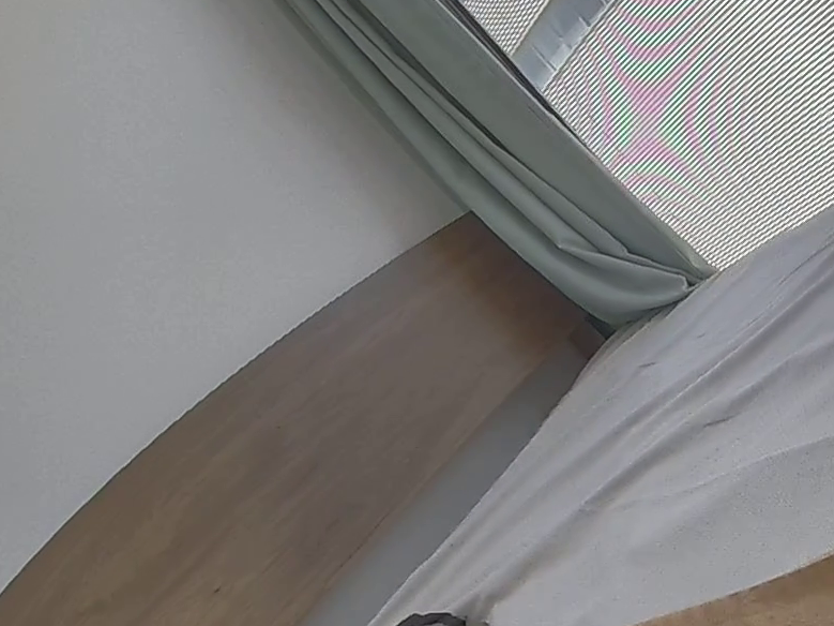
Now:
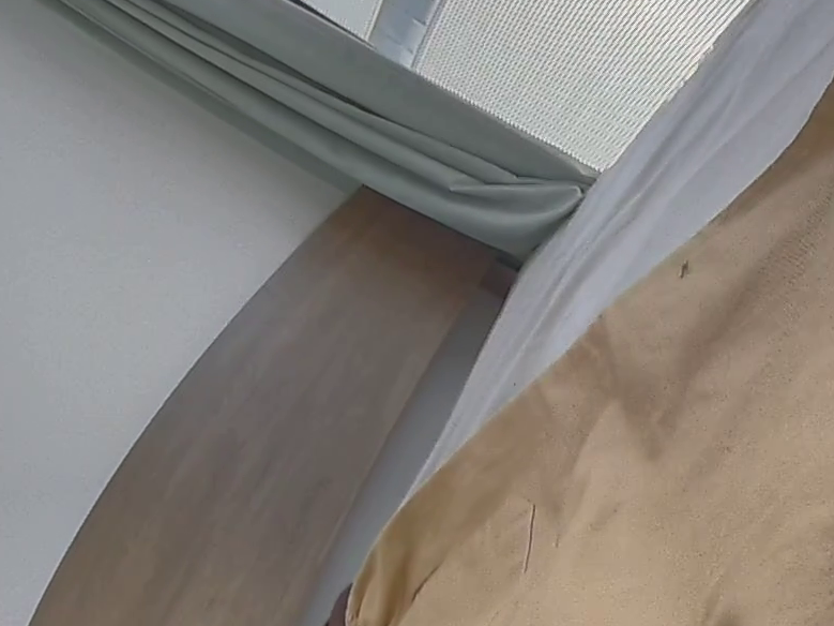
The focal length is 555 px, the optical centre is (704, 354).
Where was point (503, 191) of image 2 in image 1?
[609, 262]
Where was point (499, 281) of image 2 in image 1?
[584, 340]
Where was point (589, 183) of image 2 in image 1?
[697, 280]
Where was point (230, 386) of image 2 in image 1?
[292, 384]
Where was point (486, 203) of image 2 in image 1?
[589, 268]
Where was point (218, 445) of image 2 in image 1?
[265, 440]
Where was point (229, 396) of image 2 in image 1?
[288, 393]
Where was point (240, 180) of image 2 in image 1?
[358, 171]
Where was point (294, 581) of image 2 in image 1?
[301, 595]
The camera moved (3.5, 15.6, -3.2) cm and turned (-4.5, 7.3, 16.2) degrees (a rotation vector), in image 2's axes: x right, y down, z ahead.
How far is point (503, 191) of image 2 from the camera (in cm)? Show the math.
In image 1: (609, 262)
Lens distortion: too large to triangulate
Depth by eye: about 116.4 cm
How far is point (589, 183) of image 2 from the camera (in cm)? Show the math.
In image 1: (697, 280)
Lens distortion: small
With the camera's turn undone = (697, 280) rotated by (4.5, -7.3, -16.2) degrees = (599, 250)
Parallax in y = 250 - 183 = 67 px
Pixels from centre = 250 - 354 = -104 px
Depth = (focal length * move down - pixels from centre * move ahead) / parallax = (555 * 15.6 - (-104) * (-3.2)) / 67 = (8658 - 332.8) / 67 = 8325.2 / 67 = 124.3 cm
